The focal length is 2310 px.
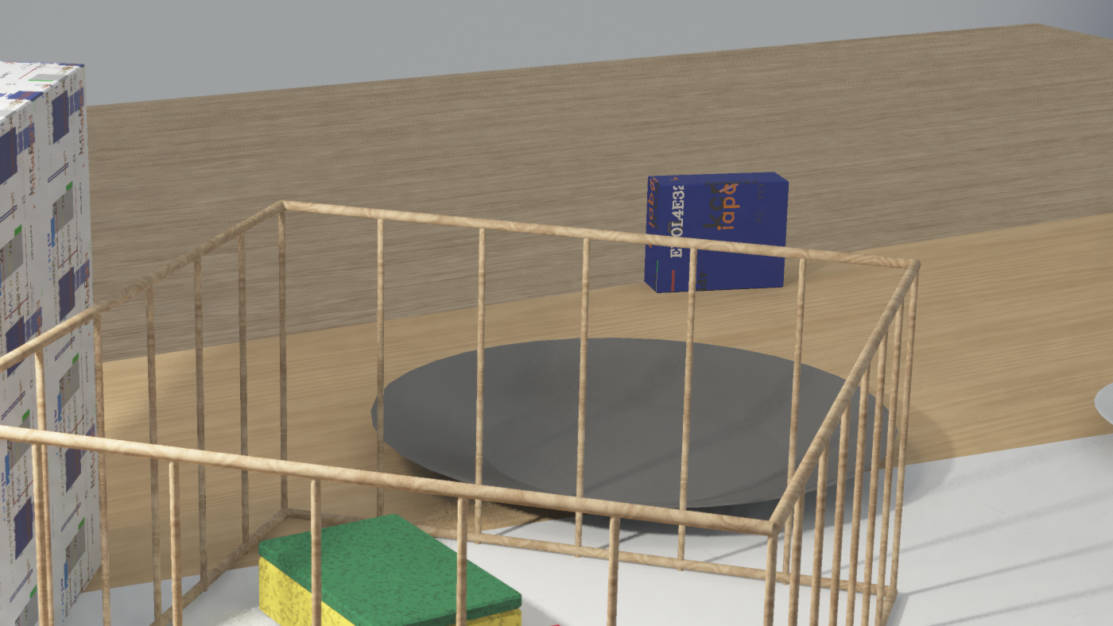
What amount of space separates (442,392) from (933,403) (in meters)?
0.27

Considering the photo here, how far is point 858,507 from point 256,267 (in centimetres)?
340.5

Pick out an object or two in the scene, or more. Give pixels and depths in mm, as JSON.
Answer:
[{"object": "box", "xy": [716, 218], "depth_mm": 1469}]

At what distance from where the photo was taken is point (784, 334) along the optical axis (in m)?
1.39

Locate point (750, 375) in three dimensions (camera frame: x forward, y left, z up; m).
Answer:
(1.260, -0.106, -0.034)

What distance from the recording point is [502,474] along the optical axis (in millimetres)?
1132

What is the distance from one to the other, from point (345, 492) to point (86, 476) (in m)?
0.16

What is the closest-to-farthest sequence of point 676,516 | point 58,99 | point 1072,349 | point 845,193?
1. point 676,516
2. point 58,99
3. point 1072,349
4. point 845,193

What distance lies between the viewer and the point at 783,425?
3.962ft

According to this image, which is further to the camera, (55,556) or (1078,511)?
(1078,511)

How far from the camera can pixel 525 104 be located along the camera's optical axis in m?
5.72

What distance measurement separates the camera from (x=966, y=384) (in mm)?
1306

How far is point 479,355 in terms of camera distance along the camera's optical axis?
3.385 ft

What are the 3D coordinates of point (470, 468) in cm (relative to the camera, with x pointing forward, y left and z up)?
(112.7, 4.2, -7.6)

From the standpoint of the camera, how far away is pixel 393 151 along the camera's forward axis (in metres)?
5.17

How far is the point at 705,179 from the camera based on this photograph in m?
1.47

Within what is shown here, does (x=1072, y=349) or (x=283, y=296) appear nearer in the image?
(x=283, y=296)

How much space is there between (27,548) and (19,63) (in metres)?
0.20
